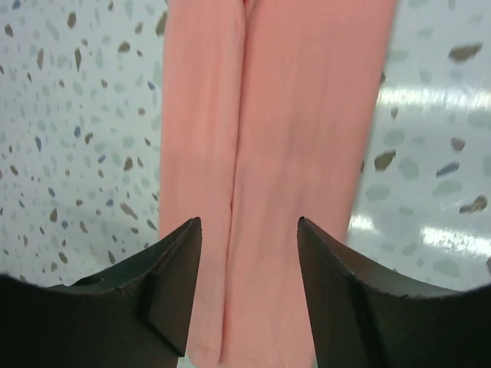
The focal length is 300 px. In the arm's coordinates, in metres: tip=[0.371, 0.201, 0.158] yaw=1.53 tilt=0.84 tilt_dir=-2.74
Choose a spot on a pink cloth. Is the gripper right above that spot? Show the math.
Pink cloth: at (271, 80)
Where the gripper would land: (316, 188)
Offset right in the picture ≈ -0.042 m
Offset up in the picture ≈ 0.097 m
Picture right, in the arm's axes = (cos(yaw), sin(yaw)) = (cos(1.53), sin(1.53)) = (0.041, 0.999)
Picture up, in the arm's axes = (-sin(yaw), cos(yaw)) = (-0.999, 0.041)
Move = offset right × picture right + offset up × picture up = -0.042 × (0.041, 0.999) + 0.097 × (-0.999, 0.041) = (-0.099, -0.038) m
New position = tip + move = (0.371, 0.201) + (-0.099, -0.038) = (0.272, 0.163) m
Length of the move = √((-0.099)² + (-0.038)²) = 0.106 m
Lined up (within 0.02 m)? 0.106 ≥ 0.02, so no
